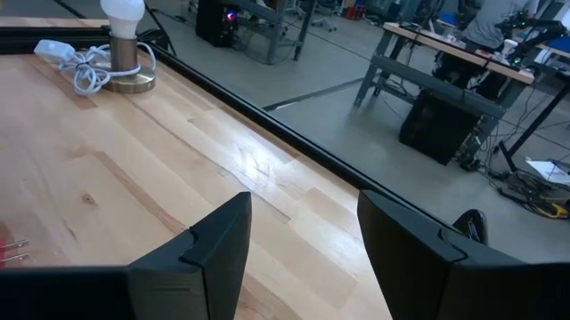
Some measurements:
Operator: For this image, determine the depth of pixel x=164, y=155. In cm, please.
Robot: About 37.2 centimetres
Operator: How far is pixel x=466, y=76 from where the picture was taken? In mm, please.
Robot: About 2356 millimetres
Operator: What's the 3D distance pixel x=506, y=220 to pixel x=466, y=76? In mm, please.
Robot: About 1154 millimetres
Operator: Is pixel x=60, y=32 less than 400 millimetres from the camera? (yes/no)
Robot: No
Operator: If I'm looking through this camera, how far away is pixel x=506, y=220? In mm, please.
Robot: About 2051 millimetres
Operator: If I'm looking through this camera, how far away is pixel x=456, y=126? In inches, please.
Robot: About 91.2 inches
